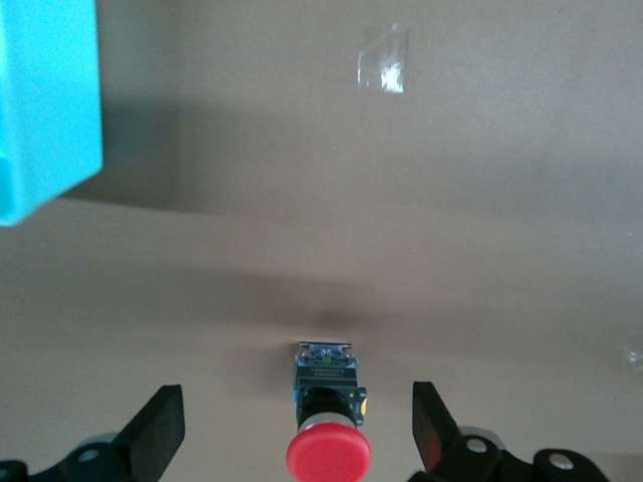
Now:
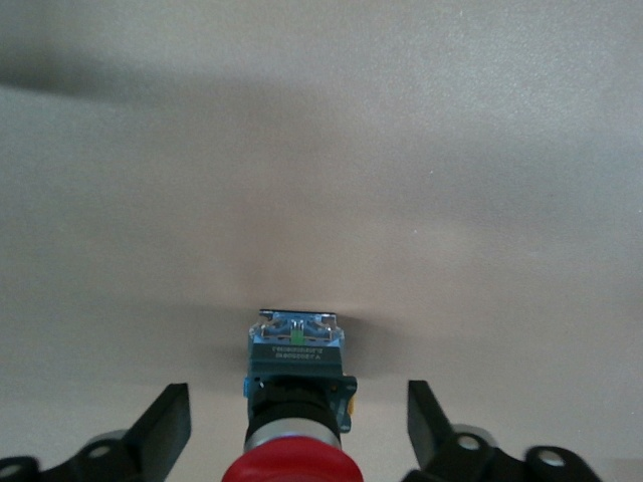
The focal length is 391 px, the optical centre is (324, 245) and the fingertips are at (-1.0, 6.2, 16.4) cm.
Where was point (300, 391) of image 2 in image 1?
[331, 396]
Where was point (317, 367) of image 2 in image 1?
[341, 381]
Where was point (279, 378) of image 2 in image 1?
[317, 389]
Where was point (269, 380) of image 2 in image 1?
[311, 390]
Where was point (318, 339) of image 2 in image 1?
[341, 363]
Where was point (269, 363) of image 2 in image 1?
[310, 379]
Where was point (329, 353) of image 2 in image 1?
[348, 372]
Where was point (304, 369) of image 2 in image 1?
[333, 383]
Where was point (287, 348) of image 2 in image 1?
[321, 369]
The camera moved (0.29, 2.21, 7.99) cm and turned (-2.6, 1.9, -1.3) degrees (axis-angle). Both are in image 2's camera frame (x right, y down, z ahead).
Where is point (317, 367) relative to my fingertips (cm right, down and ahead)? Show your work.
Same point in image 1: (341, 381)
Lens distortion: small
With the camera's turn undone = (341, 381) rotated by (2.6, -1.9, 1.3) degrees = (325, 362)
Disparity in x = 325 - 317 = 8 px, too small to triangulate
Estimated depth ≈ 15.0 cm
Right of the camera = (x - centre x) × depth / focal length = (317 - 324) × 15.0 / 391 = -0.3 cm
Down from the camera = (y - centre y) × depth / focal length = (367 - 245) × 15.0 / 391 = 4.7 cm
Offset = (right, down, depth) - fingertips = (-0.3, 4.7, 15.0) - (-1.0, 6.2, 16.4) = (0.7, -1.5, -1.4) cm
Is that point where the fingertips would close? maybe
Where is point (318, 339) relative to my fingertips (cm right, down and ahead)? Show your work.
Same point in image 1: (341, 363)
Lens distortion: small
With the camera's turn undone = (341, 363) rotated by (2.6, -1.9, 1.3) degrees = (325, 344)
Disparity in x = 325 - 318 = 7 px, too small to triangulate
Estimated depth ≈ 16.3 cm
Right of the camera = (x - centre x) × depth / focal length = (318 - 324) × 16.3 / 391 = -0.3 cm
Down from the camera = (y - centre y) × depth / focal length = (339 - 245) × 16.3 / 391 = 3.9 cm
Offset = (right, down, depth) - fingertips = (-0.3, 3.9, 16.3) - (-1.0, 6.2, 16.4) = (0.7, -2.3, -0.1) cm
Is that point where the fingertips would close? no
